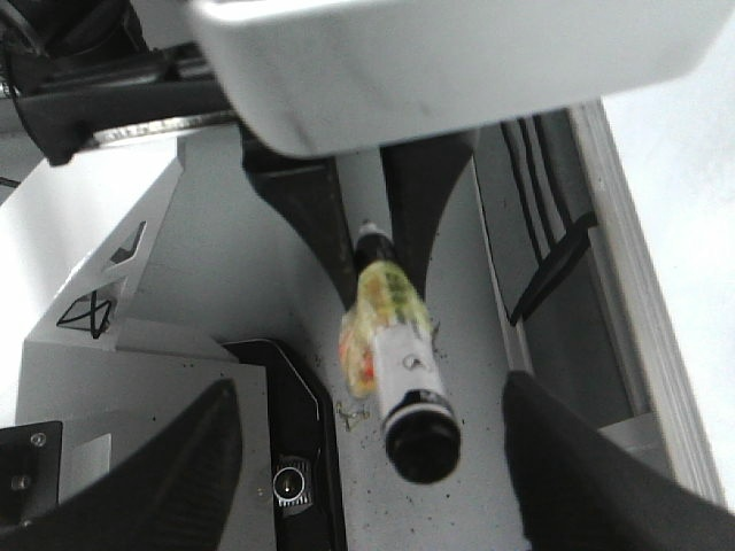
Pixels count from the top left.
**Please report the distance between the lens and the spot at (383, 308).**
14.2 centimetres

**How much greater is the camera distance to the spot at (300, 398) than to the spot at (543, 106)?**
89.2 centimetres

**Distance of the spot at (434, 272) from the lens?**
119.0 centimetres

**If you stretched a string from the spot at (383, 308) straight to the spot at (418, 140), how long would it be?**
4.3 centimetres

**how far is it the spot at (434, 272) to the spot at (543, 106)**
112.6 centimetres

